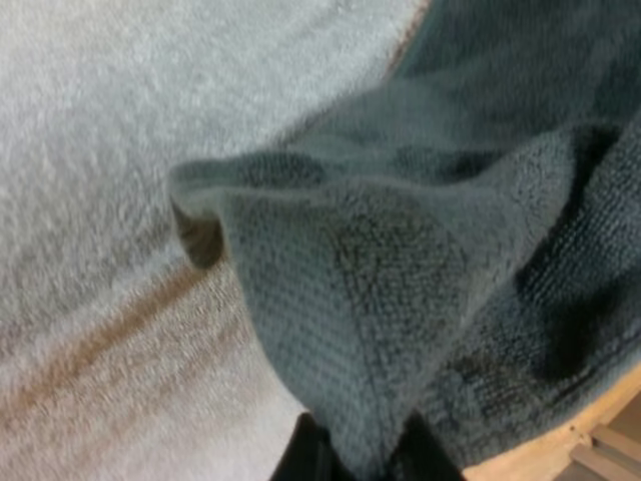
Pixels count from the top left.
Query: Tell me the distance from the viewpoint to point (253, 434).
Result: 361mm.
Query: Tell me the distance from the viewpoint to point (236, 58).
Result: 340mm.
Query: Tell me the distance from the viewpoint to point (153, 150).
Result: 337mm.
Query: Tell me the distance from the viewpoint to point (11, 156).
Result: 324mm.
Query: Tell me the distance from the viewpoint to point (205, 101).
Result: 339mm.
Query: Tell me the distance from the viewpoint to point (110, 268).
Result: 338mm.
